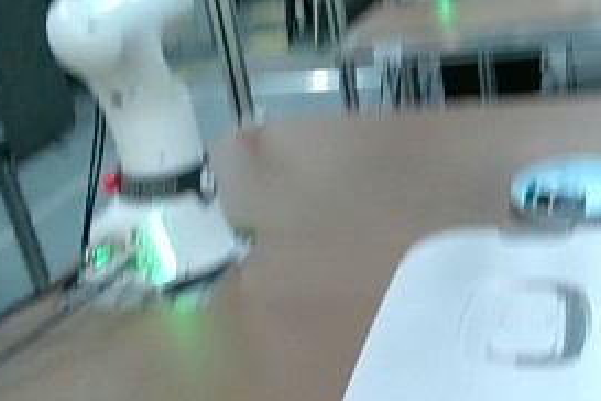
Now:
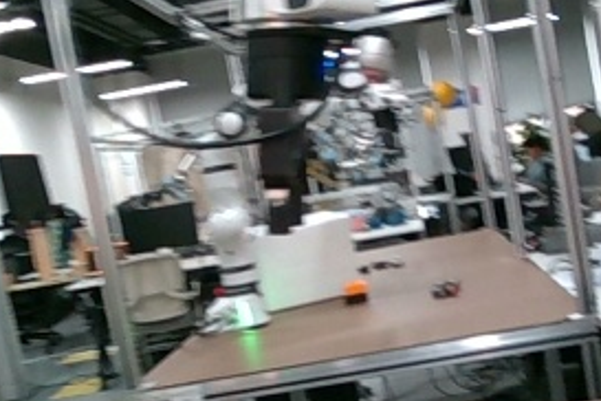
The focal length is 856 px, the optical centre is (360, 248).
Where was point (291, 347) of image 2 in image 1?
[483, 13]
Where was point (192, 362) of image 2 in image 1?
[392, 16]
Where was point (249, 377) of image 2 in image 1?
[442, 37]
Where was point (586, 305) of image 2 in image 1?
out of view
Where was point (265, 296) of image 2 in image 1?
out of view
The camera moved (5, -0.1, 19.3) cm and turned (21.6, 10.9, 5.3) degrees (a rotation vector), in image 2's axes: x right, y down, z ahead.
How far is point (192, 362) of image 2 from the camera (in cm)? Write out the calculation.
Same point in image 1: (392, 16)
Lens distortion: small
Corrected for the turn = (392, 16) rotated by (-21.6, -10.9, -5.3) degrees = (221, 350)
Parallax in x = 221 − 192 = 29 px
Pixels from centre = 221 − 360 = -139 px
Depth = (focal length × move right − pixels from centre × move ahead) ÷ parallax = (856 × 5 − (-139) × 19.3) ÷ 29 = (4280 − (-2682.7)) ÷ 29 = 6962.7 ÷ 29 = 240.1 cm
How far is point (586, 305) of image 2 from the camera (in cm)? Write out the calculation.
Same point in image 1: out of view, so can't triangulate
Depth ≈ 209.3 cm
